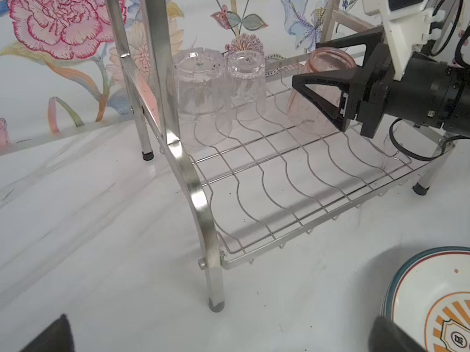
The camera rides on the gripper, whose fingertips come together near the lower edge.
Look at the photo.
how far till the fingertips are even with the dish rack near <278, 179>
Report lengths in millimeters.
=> 305 mm
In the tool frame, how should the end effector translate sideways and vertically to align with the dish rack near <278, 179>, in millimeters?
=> 83 mm to the right / 120 mm down
